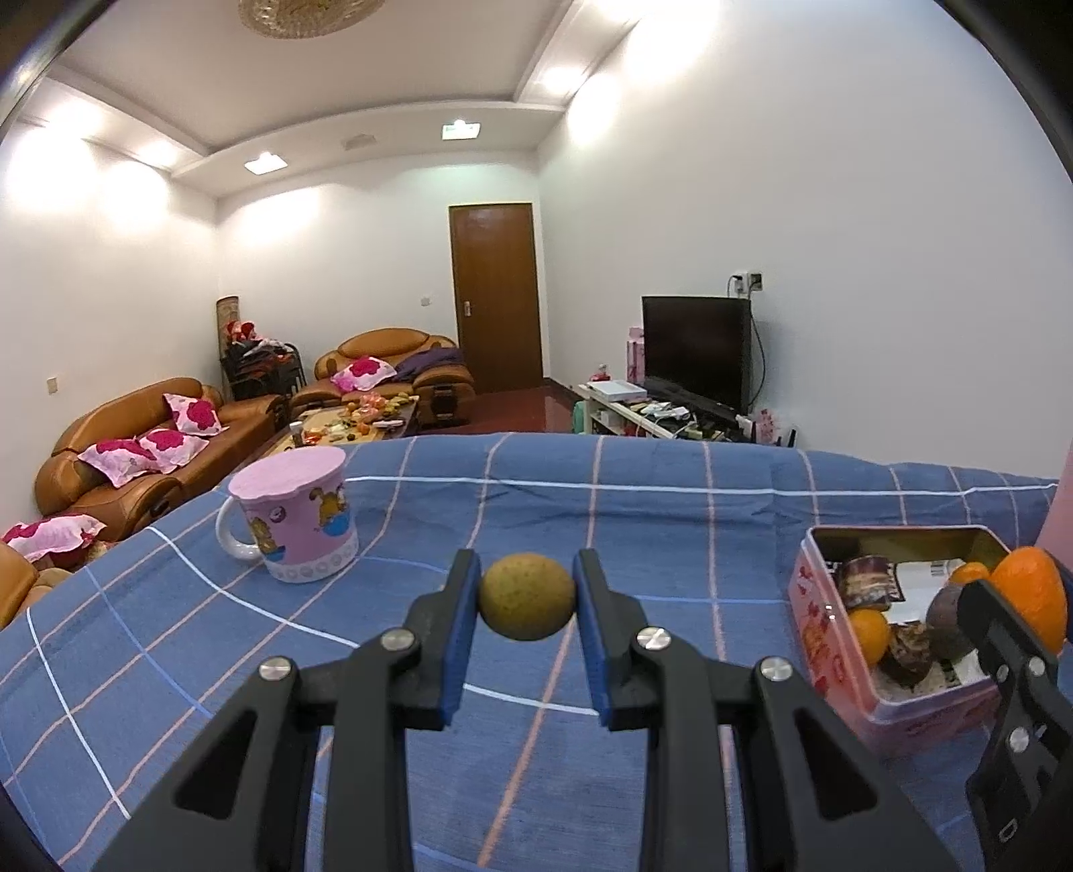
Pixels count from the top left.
Jaw opening for the small yellow-green round fruit, in cm?
It measures about 2.6cm.
Which is further into the scene, the pink tin box or the cloth-covered table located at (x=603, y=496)?
Looks like the cloth-covered table.
closer one? the pink lidded mug / the small yellow-green round fruit
The closer one is the small yellow-green round fruit.
